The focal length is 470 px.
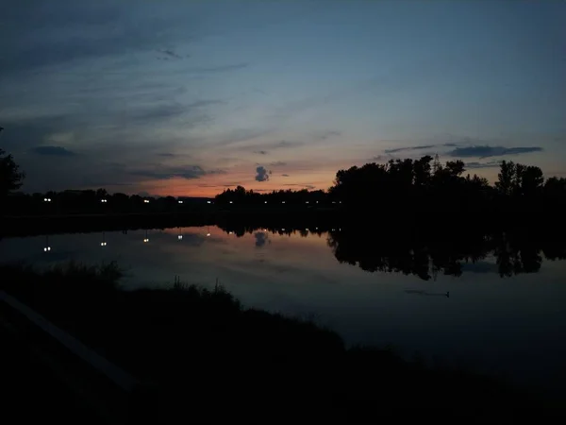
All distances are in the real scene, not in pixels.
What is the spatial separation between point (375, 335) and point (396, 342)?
1023 millimetres

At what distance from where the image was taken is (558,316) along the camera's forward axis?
20.4 m

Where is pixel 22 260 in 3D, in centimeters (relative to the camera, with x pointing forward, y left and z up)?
(3238, 1795, -328)

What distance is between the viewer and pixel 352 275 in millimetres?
31578

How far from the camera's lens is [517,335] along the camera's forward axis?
1733 centimetres

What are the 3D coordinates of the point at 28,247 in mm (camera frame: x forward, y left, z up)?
(45781, 24735, -3442)

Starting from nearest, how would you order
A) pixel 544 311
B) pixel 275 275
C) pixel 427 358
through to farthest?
1. pixel 427 358
2. pixel 544 311
3. pixel 275 275

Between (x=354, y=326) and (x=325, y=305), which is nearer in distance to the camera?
(x=354, y=326)

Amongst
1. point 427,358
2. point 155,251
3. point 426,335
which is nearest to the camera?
point 427,358

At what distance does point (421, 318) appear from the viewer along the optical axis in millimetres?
19438

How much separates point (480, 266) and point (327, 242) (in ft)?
93.2

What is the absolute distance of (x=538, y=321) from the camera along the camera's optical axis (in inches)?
770

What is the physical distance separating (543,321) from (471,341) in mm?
5206

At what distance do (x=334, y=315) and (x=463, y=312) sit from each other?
5.99 meters

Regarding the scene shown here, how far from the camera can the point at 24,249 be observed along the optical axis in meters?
44.0

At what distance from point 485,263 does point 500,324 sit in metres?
20.6

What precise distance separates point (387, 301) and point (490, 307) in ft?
15.5

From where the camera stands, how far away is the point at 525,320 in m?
19.8

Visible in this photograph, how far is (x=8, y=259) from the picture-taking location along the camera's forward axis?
35.5 metres

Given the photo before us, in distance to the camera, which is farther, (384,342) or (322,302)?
(322,302)

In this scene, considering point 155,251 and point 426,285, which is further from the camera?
point 155,251

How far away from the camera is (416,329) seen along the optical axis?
17812mm

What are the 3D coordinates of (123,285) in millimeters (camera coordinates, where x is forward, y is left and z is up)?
(24141, 8203, -3751)
